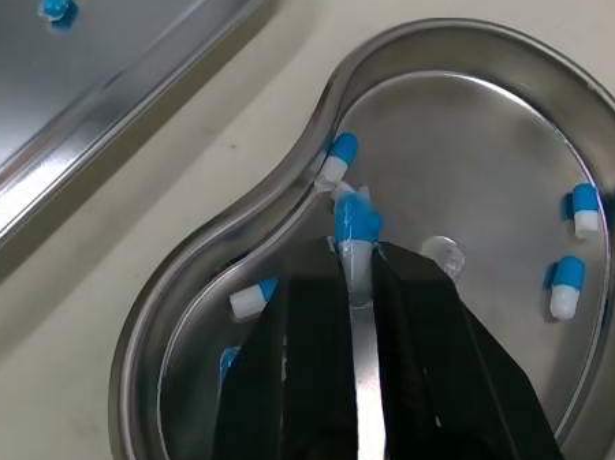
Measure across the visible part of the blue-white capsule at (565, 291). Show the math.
Real size ≈ 2.0 cm
Edge pixels: (558, 319), (574, 256)
Size in the image = √((574 - 558)² + (319 - 256)²) = 65 px
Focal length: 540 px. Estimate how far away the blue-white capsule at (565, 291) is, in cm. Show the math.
Depth = focal length × real size / size in the image = 540 × 2.0 / 65 = 16.6 cm
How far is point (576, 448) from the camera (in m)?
0.14
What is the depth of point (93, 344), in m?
0.15
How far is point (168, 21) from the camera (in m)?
0.19
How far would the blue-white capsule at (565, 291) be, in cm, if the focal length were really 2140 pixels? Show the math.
Depth = focal length × real size / size in the image = 2140 × 2.0 / 65 = 65.8 cm
